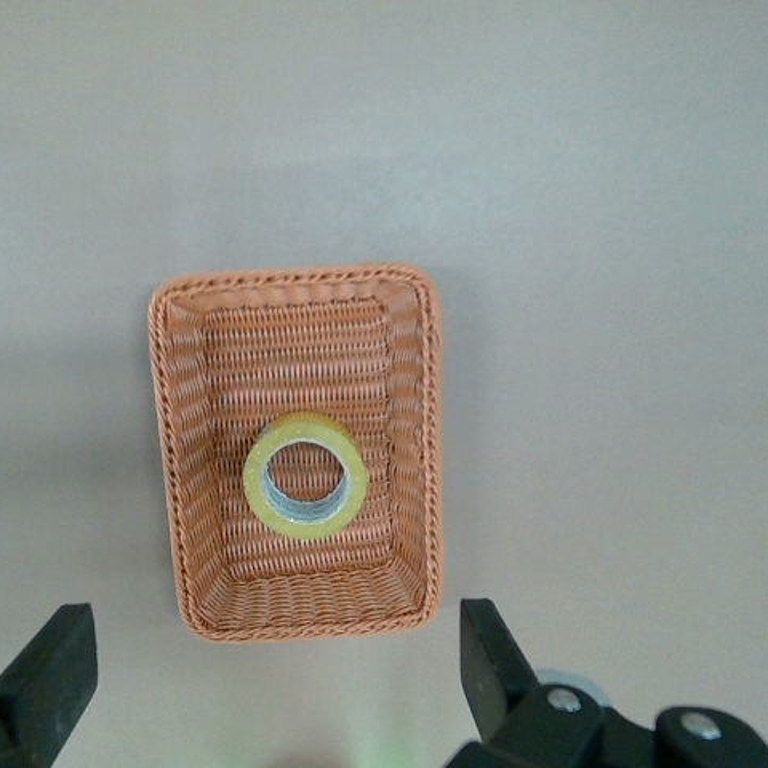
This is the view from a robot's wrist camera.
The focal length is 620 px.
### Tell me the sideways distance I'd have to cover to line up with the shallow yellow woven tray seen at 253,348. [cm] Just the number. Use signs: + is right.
-4.6

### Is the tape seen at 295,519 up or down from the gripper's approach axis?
down

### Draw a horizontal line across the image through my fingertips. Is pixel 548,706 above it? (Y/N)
N.

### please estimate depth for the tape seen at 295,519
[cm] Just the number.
57.8

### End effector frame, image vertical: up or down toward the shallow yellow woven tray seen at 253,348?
up

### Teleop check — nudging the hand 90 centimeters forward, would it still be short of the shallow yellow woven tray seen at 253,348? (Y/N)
N.

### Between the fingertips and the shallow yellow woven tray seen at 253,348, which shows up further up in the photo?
The shallow yellow woven tray seen at 253,348.

